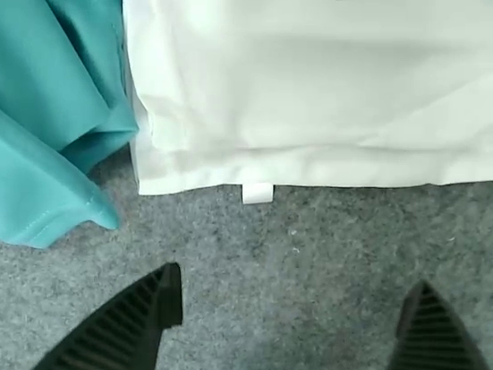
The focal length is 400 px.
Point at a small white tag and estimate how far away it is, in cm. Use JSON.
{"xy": [258, 194], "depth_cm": 18.3}
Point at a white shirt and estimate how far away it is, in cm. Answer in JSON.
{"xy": [305, 84], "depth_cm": 15.9}
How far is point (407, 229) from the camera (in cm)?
19.6
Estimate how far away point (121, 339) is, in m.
0.10
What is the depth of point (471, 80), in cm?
15.6
